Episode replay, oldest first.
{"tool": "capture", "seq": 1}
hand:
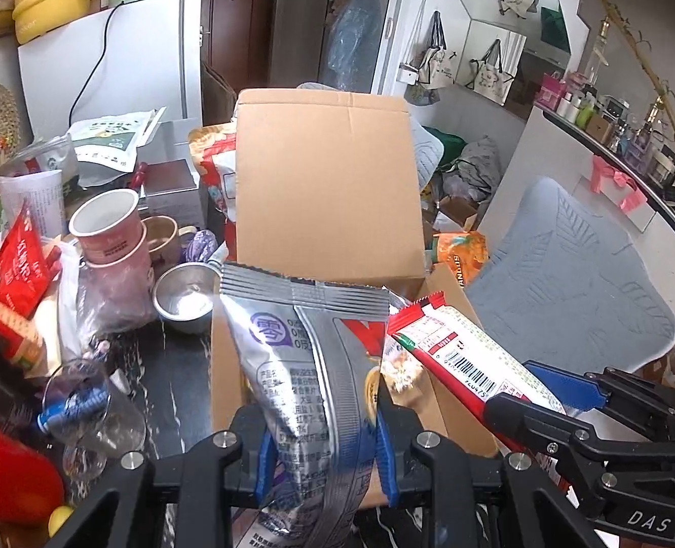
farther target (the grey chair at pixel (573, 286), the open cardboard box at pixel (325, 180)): the grey chair
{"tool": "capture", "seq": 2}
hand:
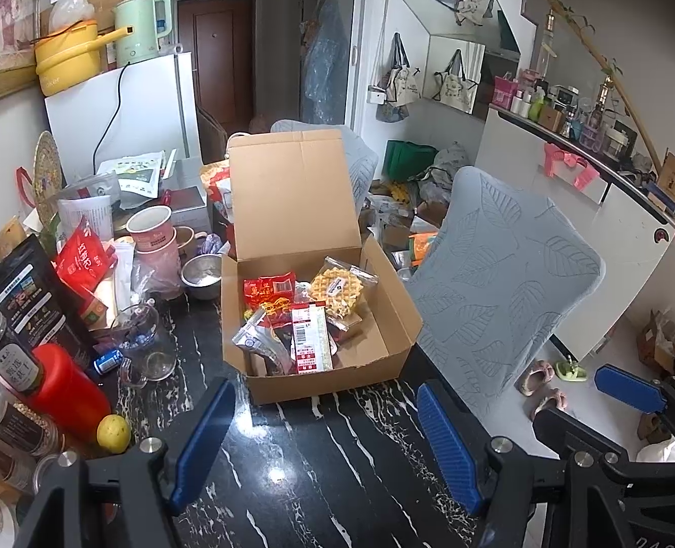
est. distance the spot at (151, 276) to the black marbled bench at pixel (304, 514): 418 mm
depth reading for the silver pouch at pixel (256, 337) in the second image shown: 398 mm
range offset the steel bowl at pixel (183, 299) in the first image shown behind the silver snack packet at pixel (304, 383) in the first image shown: 311 mm
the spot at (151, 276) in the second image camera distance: 433 mm
